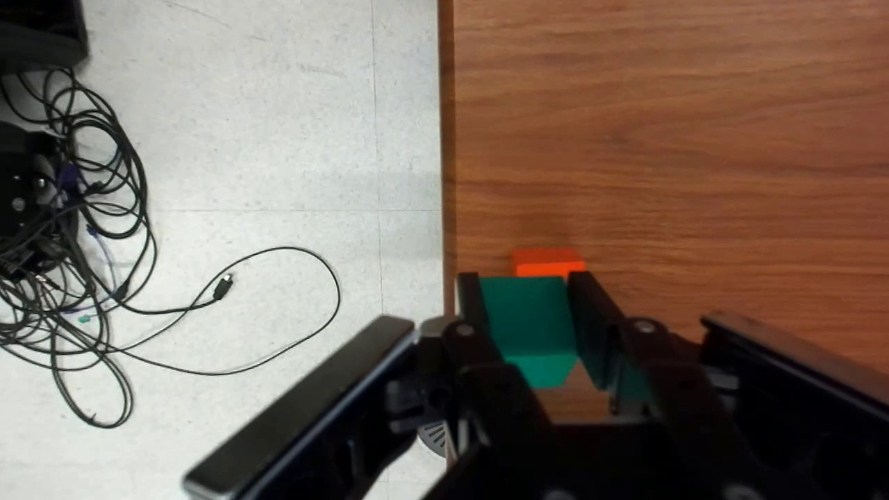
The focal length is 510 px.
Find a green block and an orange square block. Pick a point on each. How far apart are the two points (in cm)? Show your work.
Green block: pixel (526, 301), depth ≈ 16.8 cm
Orange square block: pixel (535, 261), depth ≈ 23.2 cm
Offset in the image plane ≈ 1.9 cm
Depth offset = 23.2 - 16.8 = 6.4 cm
Total distance = √(offset in the image plane² + depth offset²) = √(1.9² + 6.4²) = 6.7 cm
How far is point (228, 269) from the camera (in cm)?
108.2
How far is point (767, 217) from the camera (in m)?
0.230
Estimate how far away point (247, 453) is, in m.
0.086
